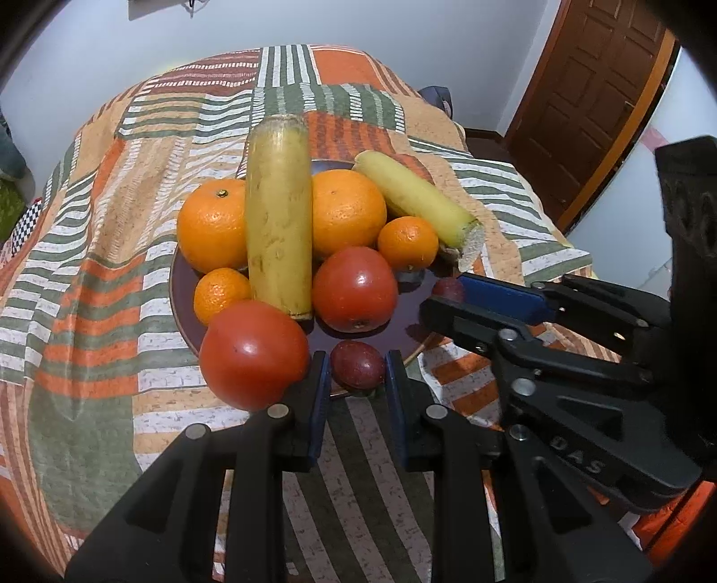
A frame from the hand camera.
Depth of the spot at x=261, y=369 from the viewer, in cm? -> Approximately 9.6 cm.
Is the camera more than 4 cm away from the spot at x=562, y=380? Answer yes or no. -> Yes
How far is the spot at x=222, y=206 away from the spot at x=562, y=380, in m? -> Looks like 0.181 m.
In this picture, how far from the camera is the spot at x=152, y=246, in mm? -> Somewhere near 169 mm.
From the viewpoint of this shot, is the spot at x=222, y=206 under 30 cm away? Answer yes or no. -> Yes
